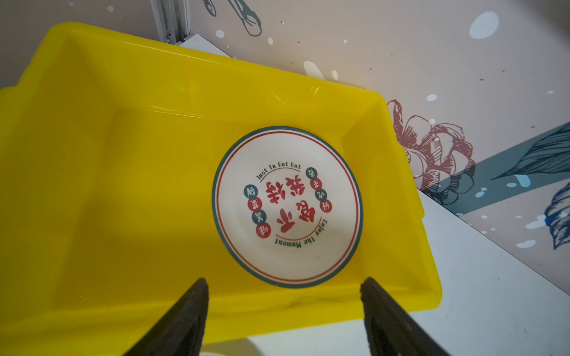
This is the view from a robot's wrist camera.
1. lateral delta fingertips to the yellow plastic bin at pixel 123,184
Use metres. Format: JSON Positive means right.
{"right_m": -0.178}
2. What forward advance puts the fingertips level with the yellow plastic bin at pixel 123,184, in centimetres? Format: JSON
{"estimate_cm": 13.2}
